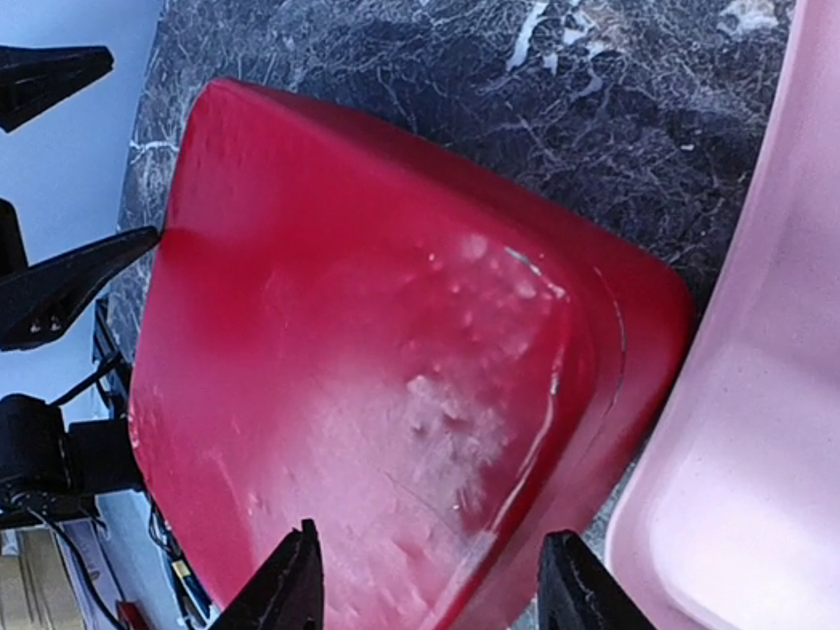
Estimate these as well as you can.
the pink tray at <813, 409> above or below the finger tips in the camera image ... above
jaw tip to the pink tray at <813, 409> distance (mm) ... 94
